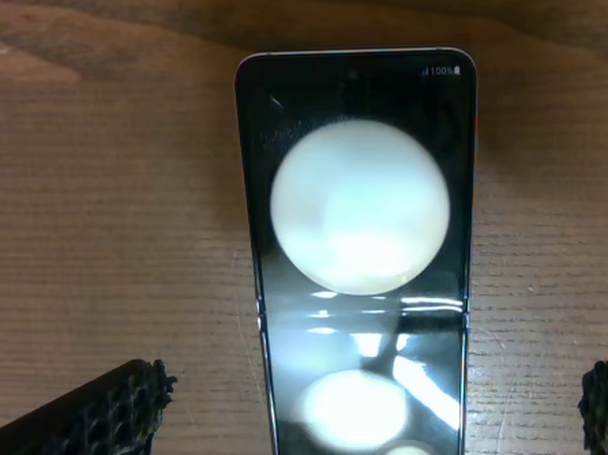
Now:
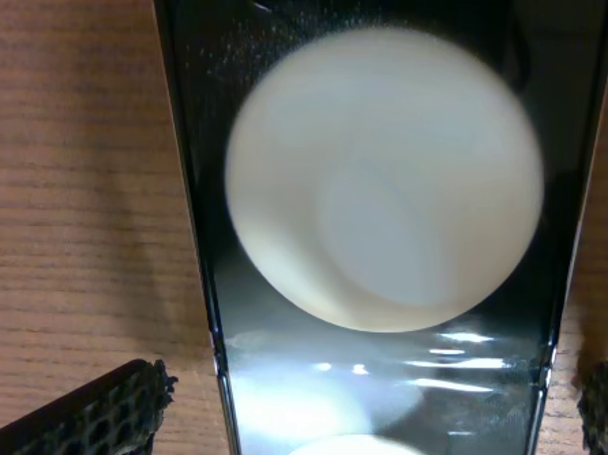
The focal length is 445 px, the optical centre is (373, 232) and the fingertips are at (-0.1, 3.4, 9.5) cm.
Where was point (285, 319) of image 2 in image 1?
[304, 289]
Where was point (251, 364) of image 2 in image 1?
[283, 318]
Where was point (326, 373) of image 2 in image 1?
[330, 324]
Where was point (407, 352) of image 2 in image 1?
[379, 308]
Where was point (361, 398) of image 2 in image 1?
[352, 342]
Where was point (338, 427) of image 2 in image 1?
[339, 364]
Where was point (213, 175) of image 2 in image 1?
[263, 200]
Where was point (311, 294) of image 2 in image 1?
[320, 271]
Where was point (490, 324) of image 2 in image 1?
[428, 287]
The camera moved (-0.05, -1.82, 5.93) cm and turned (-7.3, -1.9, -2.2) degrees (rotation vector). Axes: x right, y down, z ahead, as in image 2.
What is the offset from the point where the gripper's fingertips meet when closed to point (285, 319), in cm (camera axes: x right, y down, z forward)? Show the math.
Same point in image 1: (304, 289)
Lens distortion: small
Corrected for the turn = (304, 289) rotated by (7.3, 1.9, 2.2) degrees = (319, 230)
Parallax in y = 230 − 319 = -89 px
Pixels from centre = 230 − 232 = -2 px
Depth = (focal length × move down − pixels from centre × move ahead) / parallax = (445 × (-1.82) − (-2) × 5.93) / (-89) = (-809.9 − (-11.86)) / (-89) = -798.04 / (-89) = 9.0 cm
Right of the camera = (x − centre x) × depth / focal length = (285 − 373) × 9.0 / 445 = -1.8 cm
Down from the camera = (y − centre y) × depth / focal length = (319 − 232) × 9.0 / 445 = 1.8 cm
From the fingertips = (right, down, depth) − fingertips = (-1.8, 1.8, 9.0) − (-0.1, 3.4, 9.5) = (-1.7, -1.6, -0.5) cm
Between the fingers? maybe
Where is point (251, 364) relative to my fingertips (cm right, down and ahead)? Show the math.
Same point in image 1: (283, 318)
Lens distortion: small
Corrected for the turn = (283, 318) rotated by (7.3, 1.9, 2.2) degrees = (297, 257)
Parallax in y = 257 − 364 = -107 px
Pixels from centre = 257 − 232 = 25 px
Depth = (focal length × move down − pixels from centre × move ahead) / parallax = (445 × (-1.82) − 25 × 5.93) / (-107) = (-809.9 − 148.25) / (-107) = -958.15 / (-107) = 9.0 cm
Right of the camera = (x − centre x) × depth / focal length = (251 − 373) × 9.0 / 445 = -2.5 cm
Down from the camera = (y − centre y) × depth / focal length = (364 − 232) × 9.0 / 445 = 2.7 cm
From the fingertips = (right, down, depth) − fingertips = (-2.5, 2.7, 9.0) − (-0.1, 3.4, 9.5) = (-2.4, -0.7, -0.5) cm
Between the fingers? maybe
